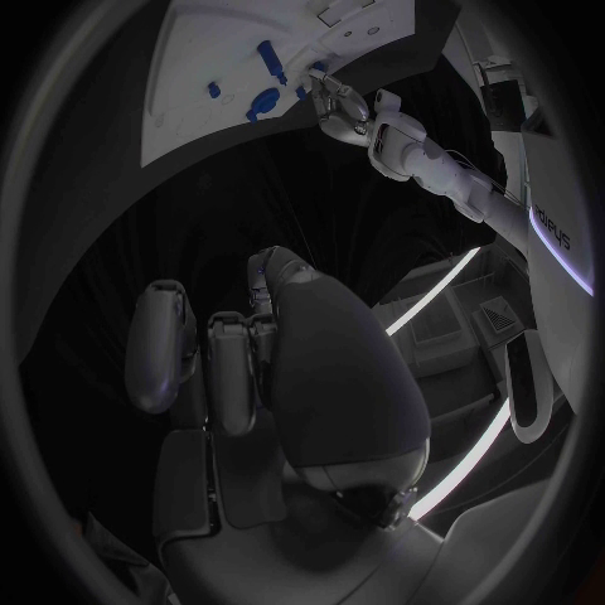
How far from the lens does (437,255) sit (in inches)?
46.10

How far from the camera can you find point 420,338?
1.96 meters

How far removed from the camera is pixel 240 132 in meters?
0.33

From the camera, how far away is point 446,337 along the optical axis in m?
1.79

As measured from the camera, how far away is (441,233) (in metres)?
1.02

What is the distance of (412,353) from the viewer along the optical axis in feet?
6.43

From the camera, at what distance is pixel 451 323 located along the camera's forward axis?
178.6cm
